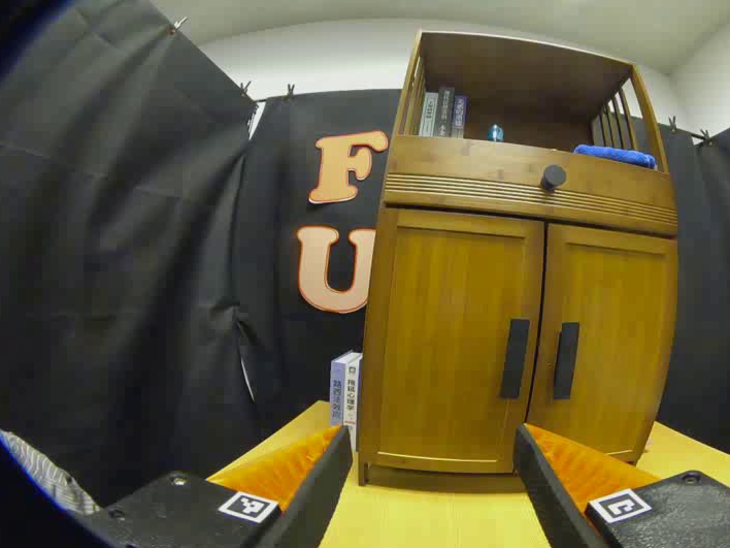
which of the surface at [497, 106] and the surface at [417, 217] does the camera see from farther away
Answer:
The surface at [497, 106] is farther.
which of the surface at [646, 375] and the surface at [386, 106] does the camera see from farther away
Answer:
The surface at [386, 106] is farther.
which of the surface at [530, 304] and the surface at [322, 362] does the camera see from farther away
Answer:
The surface at [322, 362] is farther.
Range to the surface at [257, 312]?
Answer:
Approximately 1.210 meters.
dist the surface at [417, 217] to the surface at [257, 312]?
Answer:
It's about 0.885 meters.
